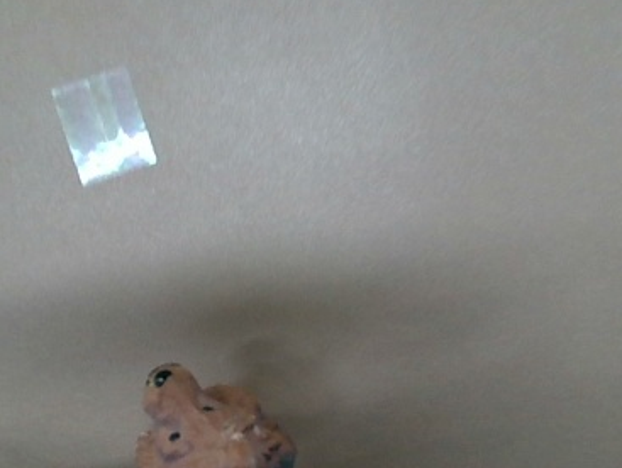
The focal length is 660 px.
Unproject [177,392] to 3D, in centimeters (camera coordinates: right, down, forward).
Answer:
(-3.0, 3.5, 14.2)

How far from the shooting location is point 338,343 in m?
0.204

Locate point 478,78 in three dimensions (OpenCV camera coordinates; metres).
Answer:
(0.050, -0.046, 0.206)

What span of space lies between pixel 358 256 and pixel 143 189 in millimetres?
69

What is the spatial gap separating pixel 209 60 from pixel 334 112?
0.040m

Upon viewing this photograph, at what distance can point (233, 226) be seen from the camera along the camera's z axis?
7.86 inches

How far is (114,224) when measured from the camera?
0.196 m

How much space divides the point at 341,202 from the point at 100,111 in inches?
3.04

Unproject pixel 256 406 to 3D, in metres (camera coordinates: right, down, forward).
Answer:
(-0.012, 0.039, 0.144)

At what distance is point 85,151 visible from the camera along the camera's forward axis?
0.638 ft

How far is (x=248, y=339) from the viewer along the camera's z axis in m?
0.201

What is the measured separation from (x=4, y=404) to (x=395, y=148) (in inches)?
5.68

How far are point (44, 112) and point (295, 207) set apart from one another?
0.080 metres

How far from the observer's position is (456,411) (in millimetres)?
209

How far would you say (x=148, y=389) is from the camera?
145 millimetres

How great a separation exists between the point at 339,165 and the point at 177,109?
0.169 feet

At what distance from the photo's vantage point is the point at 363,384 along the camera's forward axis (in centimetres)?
20.5

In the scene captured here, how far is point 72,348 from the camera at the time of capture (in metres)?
0.196

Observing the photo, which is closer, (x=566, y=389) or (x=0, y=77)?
(x=0, y=77)
